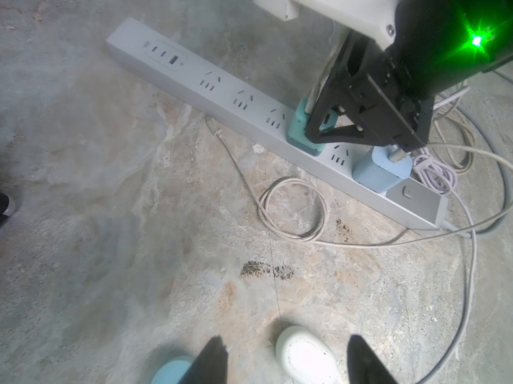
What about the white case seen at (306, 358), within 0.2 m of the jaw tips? yes
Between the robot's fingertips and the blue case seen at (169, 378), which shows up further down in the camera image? the blue case seen at (169, 378)
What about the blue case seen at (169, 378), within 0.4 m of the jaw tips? yes
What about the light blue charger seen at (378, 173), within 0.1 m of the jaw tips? no
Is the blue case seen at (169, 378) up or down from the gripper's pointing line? down
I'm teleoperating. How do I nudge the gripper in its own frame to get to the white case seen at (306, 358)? right by 0.018 m, then down by 0.114 m, then forward by 0.068 m
